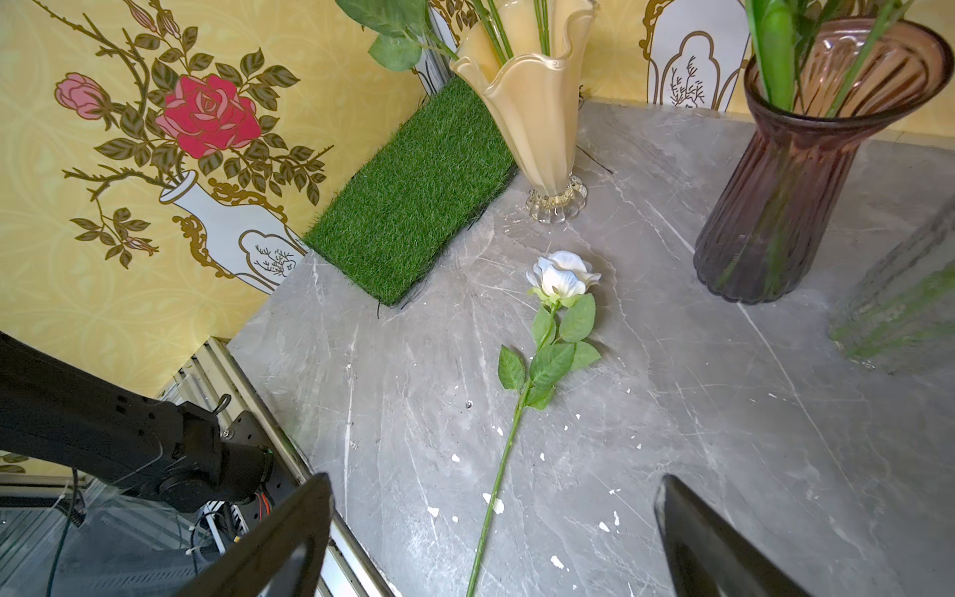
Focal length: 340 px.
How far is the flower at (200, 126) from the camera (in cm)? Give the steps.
Real span ≈ 11.9 cm
Edge pixels: (181, 148), (236, 89)
Span in the image = √((236 − 181)² + (148 − 89)²) = 81 px
Depth = focal length × real span / span in the image = 340 × 11.9 / 81 = 50.0 cm
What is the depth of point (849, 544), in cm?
26.1
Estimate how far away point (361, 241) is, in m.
0.60
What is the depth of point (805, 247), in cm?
28.9
